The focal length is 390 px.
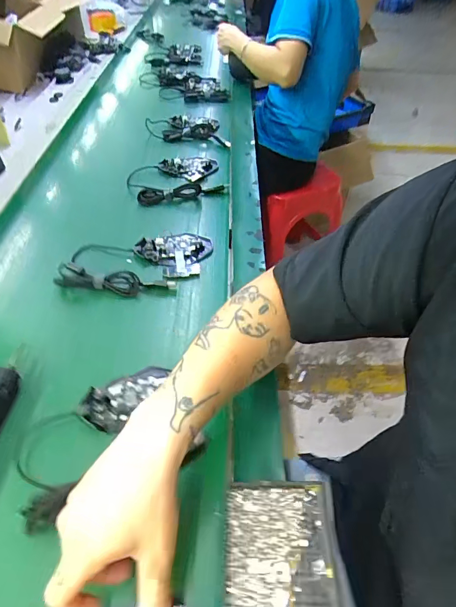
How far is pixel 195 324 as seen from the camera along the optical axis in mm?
529

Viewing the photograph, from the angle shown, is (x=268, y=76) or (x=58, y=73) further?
(x=58, y=73)

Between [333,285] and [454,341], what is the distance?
11.3 centimetres

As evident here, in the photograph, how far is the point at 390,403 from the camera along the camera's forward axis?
1.29 m

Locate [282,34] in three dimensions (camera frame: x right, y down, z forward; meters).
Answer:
(0.144, -0.718, 1.040)

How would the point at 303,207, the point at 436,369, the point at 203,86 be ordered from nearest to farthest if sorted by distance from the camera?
the point at 436,369 → the point at 203,86 → the point at 303,207

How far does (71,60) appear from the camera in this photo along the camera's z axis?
1257 mm

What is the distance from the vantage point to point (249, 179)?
0.79 m

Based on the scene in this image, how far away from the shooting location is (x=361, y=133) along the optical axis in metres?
2.06

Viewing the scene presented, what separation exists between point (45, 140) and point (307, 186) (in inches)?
31.71

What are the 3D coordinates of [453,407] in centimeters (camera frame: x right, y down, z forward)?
(13.5, 6.3, 23.4)

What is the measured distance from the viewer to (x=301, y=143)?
4.074ft

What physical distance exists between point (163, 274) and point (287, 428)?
0.81 m

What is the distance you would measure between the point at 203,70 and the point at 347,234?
1182 millimetres

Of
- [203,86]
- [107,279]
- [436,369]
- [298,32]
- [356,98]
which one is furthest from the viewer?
[356,98]

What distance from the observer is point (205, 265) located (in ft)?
1.96

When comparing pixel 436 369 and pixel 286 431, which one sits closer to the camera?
pixel 436 369

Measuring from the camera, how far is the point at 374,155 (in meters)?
2.42

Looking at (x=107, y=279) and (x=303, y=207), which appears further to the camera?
(x=303, y=207)

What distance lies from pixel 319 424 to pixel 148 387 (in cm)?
92.8

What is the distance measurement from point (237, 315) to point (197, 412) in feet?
0.34

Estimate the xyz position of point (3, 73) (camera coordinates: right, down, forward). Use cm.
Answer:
(-65.3, -67.1, 113.3)

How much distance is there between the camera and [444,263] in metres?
0.23
